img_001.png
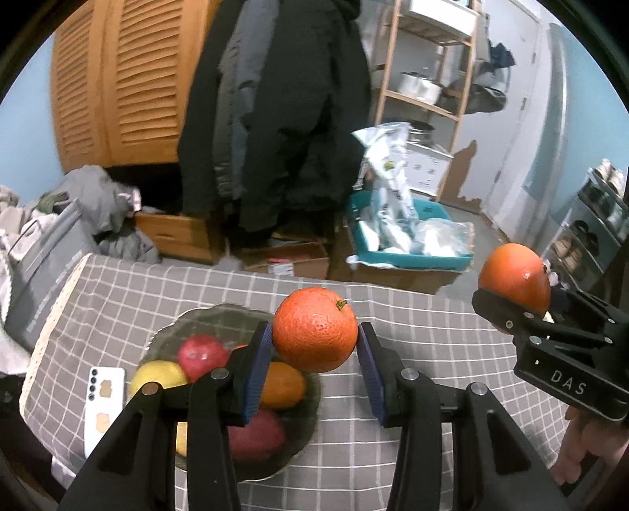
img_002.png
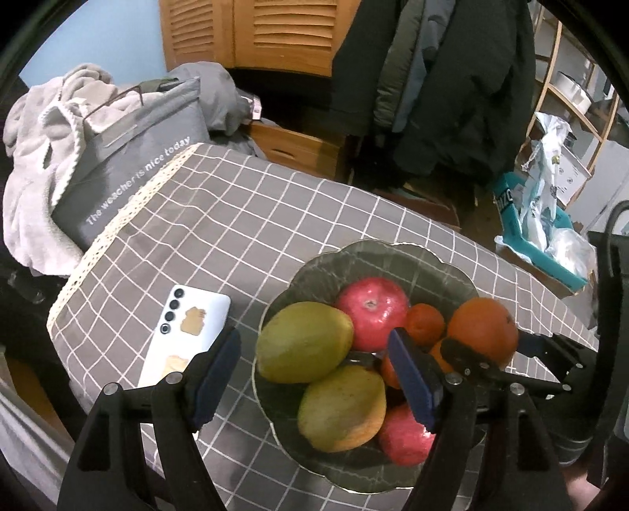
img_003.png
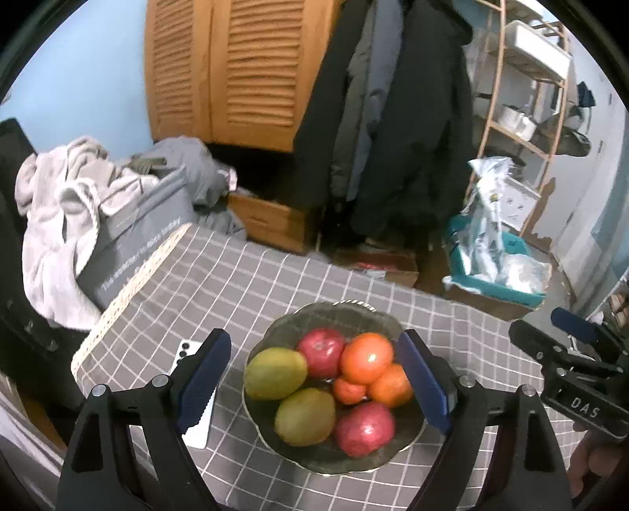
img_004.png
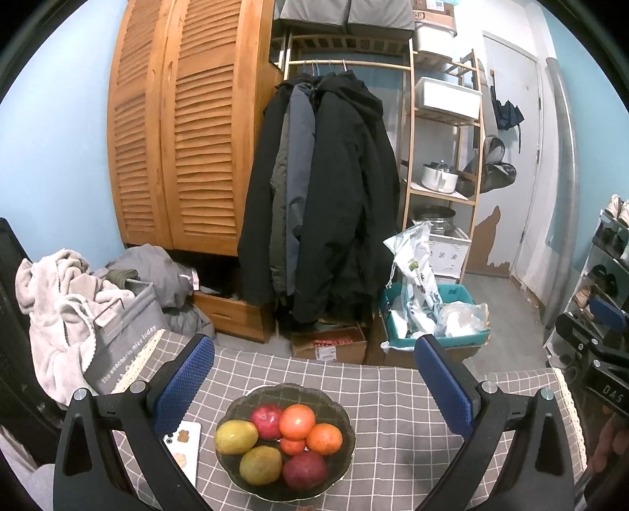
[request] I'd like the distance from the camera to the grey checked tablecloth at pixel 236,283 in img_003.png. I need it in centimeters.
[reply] 41.2 cm, roughly.
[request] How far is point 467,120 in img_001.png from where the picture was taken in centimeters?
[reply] Approximately 117.4 cm.
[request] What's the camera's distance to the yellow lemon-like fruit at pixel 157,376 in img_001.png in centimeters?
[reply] Roughly 21.1 cm.
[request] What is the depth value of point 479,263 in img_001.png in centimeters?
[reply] Depth: 119.1 cm.
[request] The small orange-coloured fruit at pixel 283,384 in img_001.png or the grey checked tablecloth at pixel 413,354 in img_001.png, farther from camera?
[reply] Looks like the grey checked tablecloth.
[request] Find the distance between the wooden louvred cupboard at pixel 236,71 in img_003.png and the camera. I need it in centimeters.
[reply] I'd estimate 52.5 cm.
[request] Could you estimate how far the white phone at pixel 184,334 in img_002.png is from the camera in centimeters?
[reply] Approximately 21.3 cm.
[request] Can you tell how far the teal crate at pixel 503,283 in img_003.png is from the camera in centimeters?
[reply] The depth is 51.9 cm.
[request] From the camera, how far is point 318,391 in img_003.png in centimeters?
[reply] Depth: 26.0 cm.
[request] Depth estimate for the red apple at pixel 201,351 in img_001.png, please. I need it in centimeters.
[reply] It's roughly 26.2 cm from the lens.
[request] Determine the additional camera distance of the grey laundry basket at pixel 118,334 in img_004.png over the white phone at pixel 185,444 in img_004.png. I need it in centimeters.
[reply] About 10.8 cm further away.
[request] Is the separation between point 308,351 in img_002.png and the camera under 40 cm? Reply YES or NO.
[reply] YES
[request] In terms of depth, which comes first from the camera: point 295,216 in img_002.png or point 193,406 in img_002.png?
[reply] Going with point 193,406 in img_002.png.
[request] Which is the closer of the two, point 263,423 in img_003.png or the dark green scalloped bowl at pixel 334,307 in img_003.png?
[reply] Point 263,423 in img_003.png is closer to the camera.
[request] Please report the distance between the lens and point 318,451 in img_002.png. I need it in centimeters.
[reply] About 15.8 cm from the camera.
